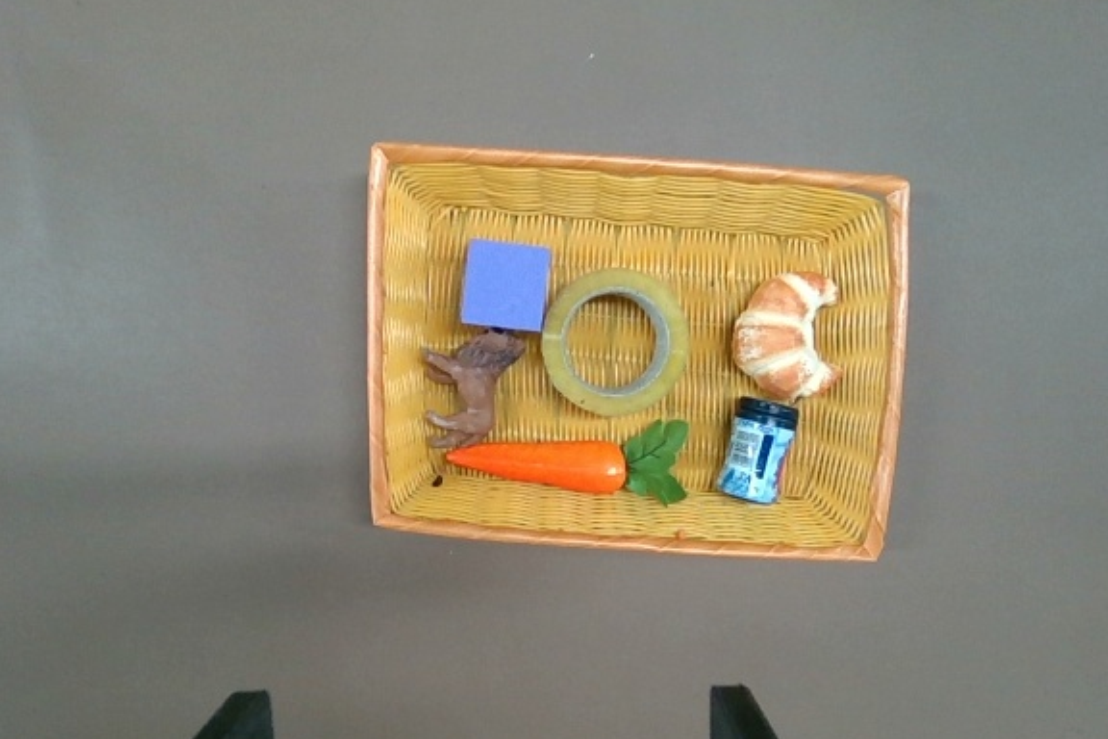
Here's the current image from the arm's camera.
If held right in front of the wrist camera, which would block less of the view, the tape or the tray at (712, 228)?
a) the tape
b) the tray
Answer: a
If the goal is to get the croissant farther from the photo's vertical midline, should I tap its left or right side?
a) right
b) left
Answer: b
